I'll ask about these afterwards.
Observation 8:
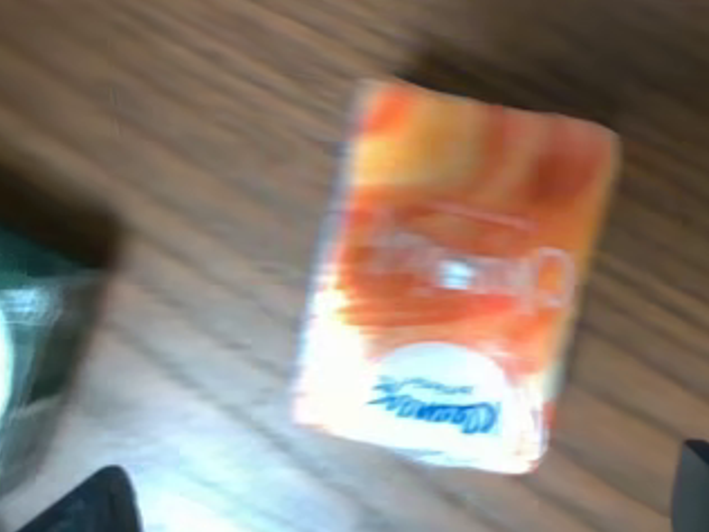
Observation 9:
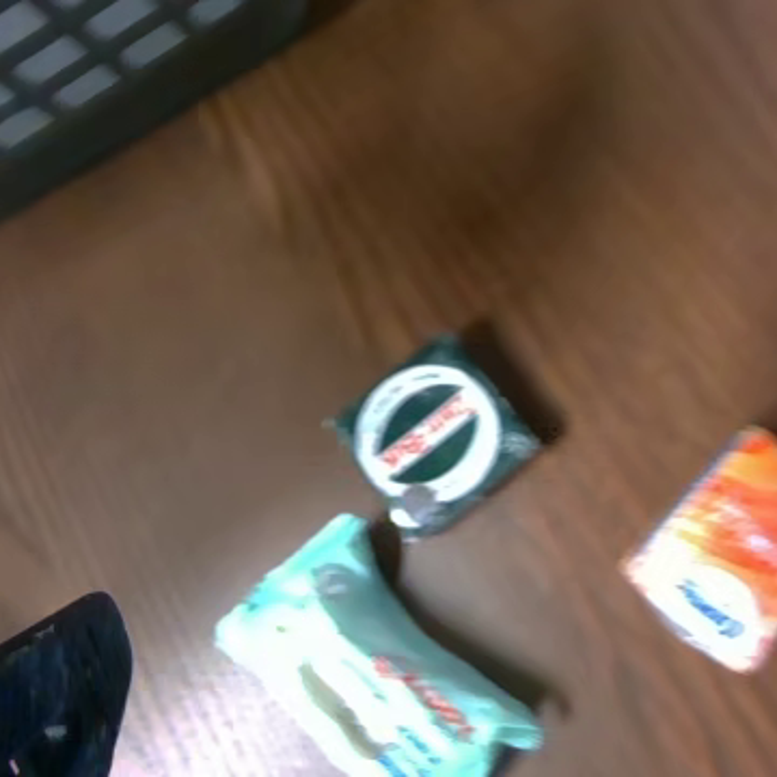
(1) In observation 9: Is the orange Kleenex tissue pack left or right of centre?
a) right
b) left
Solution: a
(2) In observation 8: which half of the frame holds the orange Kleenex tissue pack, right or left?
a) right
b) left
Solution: a
